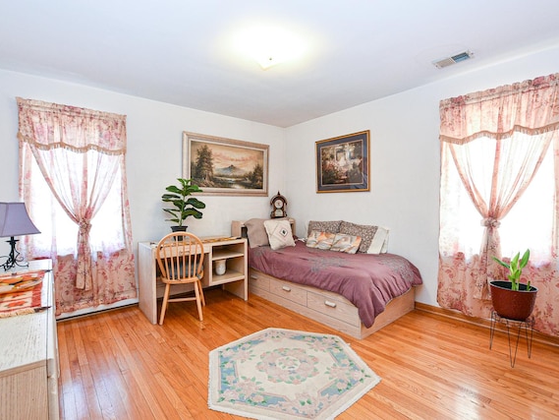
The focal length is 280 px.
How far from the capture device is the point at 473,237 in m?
2.74

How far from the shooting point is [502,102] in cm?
254

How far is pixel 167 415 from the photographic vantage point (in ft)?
5.23

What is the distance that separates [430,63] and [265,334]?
9.63 feet

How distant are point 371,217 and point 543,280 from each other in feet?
5.52

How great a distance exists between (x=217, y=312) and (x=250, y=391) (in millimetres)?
1422

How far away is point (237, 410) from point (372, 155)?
3048 mm

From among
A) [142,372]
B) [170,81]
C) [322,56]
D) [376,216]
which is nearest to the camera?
[142,372]

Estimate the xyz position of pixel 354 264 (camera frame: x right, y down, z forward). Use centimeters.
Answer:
(76, 55, 284)

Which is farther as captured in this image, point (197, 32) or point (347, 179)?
point (347, 179)

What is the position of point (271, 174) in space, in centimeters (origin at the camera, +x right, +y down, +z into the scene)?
(-13, -59, 464)

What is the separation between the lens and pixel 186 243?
9.95 ft

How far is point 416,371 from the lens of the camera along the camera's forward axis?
6.63 ft

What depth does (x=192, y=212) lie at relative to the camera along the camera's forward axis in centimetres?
332

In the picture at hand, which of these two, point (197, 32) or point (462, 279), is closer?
point (197, 32)

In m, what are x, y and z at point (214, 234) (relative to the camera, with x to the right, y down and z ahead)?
(-0.93, 0.35, 3.95)

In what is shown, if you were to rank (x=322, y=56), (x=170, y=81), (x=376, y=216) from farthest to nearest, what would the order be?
1. (x=376, y=216)
2. (x=170, y=81)
3. (x=322, y=56)

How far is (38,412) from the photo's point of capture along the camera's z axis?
2.86 feet

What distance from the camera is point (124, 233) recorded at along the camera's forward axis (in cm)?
315

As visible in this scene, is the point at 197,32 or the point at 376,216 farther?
the point at 376,216

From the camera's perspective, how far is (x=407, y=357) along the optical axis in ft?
7.23

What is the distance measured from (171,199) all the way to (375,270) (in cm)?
254

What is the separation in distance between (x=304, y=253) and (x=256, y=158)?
1.78 m
